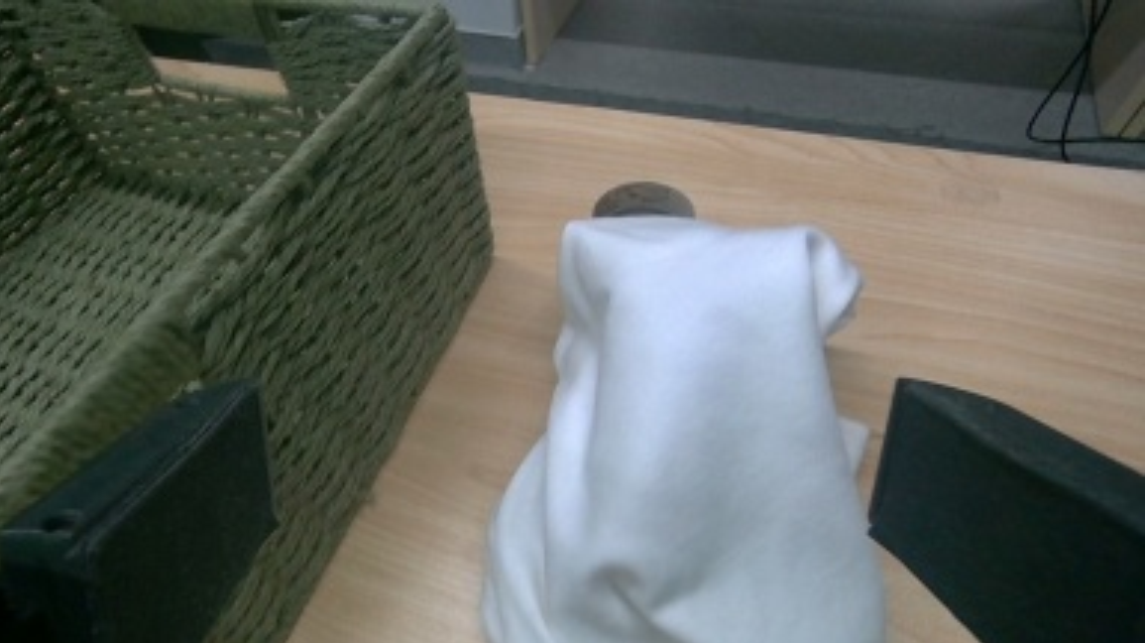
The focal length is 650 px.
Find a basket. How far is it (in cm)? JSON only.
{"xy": [162, 236], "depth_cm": 34.5}
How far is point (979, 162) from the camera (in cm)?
32.1
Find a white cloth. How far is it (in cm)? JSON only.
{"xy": [682, 584], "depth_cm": 16.7}
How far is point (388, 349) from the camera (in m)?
0.237
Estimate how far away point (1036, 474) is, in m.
0.066
